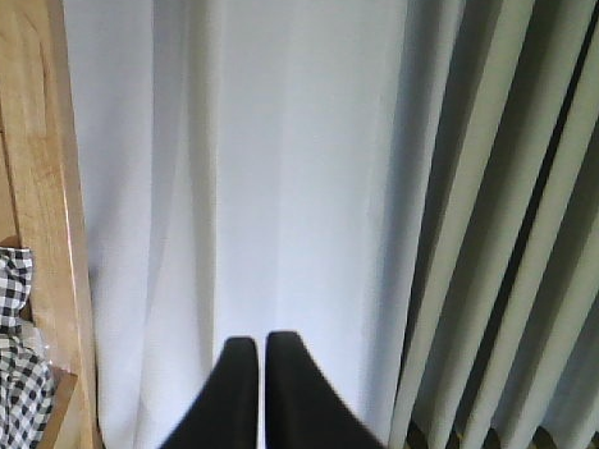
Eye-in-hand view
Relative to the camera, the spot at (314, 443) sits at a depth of 3.2 inches.
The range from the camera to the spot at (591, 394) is 47.5 inches.
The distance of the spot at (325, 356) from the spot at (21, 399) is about 16.9 inches.
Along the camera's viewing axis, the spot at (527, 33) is 36.0 inches out.
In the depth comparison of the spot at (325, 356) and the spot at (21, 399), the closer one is the spot at (21, 399).
